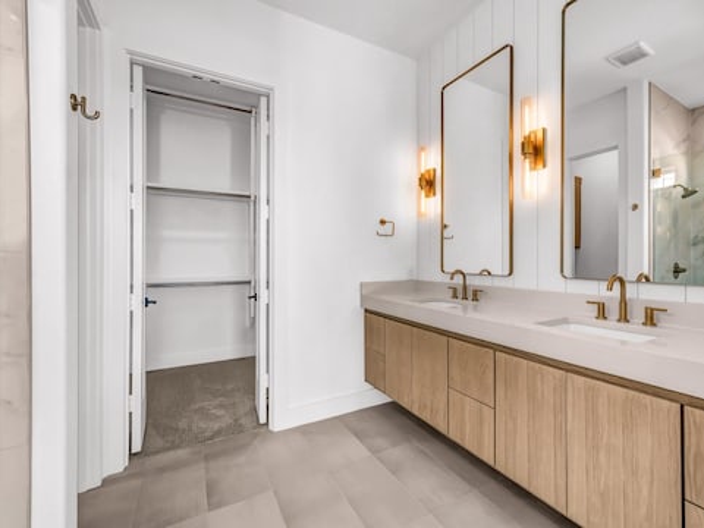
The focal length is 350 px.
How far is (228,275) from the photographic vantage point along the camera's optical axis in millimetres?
4086

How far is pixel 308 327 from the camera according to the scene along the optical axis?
2.54 m

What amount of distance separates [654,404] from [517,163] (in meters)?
1.51

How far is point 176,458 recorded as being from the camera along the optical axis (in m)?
2.11

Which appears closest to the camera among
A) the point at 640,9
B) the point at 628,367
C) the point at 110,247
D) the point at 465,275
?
the point at 628,367

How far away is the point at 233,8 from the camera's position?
89.3 inches

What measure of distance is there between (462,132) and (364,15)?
1.06 metres

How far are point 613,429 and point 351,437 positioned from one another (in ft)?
5.24

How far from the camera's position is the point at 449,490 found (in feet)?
5.62

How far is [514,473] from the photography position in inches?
56.9

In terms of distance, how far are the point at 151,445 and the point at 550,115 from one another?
310 centimetres

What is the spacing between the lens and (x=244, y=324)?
166 inches

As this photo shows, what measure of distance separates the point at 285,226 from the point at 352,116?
102 cm

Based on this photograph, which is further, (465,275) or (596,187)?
(465,275)

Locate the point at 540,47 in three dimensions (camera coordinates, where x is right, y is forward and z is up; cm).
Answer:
(108, 190, 123)

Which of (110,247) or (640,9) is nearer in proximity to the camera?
(640,9)

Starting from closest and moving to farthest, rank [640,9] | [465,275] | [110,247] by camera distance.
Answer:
[640,9] < [110,247] < [465,275]

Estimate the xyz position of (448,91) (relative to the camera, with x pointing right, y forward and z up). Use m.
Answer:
(0.75, 2.60, 1.32)

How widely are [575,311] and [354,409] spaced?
1.74m

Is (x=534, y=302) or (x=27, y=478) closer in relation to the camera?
(x=27, y=478)

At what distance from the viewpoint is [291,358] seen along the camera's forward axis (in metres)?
2.48

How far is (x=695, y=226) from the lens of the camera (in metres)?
1.32

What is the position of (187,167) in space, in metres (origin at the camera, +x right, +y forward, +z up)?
(-1.77, 3.88, 1.04)
